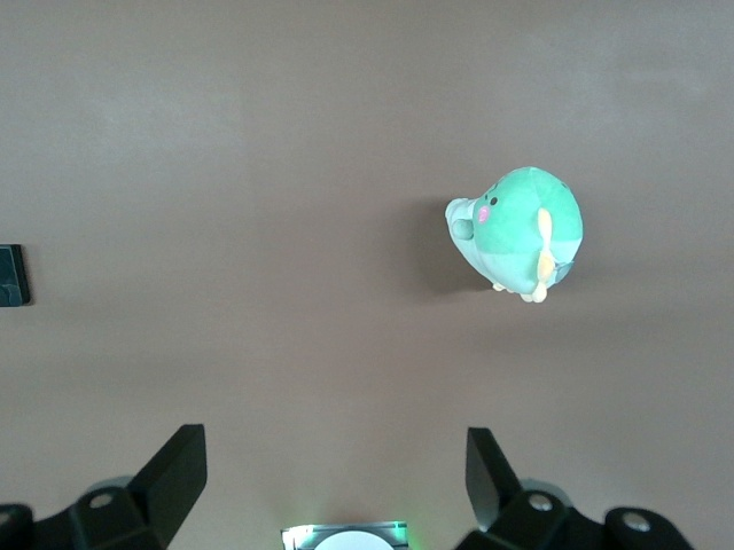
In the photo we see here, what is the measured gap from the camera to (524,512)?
0.102m

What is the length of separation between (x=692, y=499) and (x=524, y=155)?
596 millimetres

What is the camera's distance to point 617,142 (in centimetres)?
56.2

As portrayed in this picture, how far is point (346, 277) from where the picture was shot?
1.973 ft

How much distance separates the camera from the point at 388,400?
25.33 inches

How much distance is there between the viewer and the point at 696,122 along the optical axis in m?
0.557

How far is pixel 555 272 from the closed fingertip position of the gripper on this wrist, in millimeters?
318

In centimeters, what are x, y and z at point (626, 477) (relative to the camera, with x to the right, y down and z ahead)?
(39.4, 30.8, 67.4)

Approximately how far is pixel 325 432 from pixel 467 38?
0.565 m

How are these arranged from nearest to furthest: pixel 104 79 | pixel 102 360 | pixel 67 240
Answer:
pixel 104 79, pixel 67 240, pixel 102 360

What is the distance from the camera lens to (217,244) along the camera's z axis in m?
0.590

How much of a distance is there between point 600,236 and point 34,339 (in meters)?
0.794

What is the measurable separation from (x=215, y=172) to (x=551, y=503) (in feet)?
1.830

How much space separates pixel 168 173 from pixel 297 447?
42.7 centimetres

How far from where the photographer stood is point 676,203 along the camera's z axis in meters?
0.579

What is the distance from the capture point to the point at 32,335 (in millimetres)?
618

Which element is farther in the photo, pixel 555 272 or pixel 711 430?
pixel 711 430

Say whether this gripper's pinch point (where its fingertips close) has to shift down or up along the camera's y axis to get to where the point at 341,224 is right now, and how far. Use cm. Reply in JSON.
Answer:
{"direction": "up", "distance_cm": 12.9}

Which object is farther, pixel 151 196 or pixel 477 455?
pixel 151 196

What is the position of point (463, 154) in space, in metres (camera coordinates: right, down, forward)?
(0.120, -0.157, 0.565)

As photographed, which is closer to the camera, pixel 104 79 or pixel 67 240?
pixel 104 79

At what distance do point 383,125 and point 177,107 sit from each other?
0.849 ft

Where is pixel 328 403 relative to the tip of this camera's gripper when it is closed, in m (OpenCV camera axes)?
(-0.049, 0.125, 0.481)

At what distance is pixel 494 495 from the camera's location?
114 mm

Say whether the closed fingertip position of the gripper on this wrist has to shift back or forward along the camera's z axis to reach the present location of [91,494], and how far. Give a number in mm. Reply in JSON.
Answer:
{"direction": "back", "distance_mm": 42}

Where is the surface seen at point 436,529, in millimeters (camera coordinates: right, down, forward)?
(105, 401, 696)

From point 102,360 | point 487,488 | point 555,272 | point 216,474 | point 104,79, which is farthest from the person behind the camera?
point 216,474
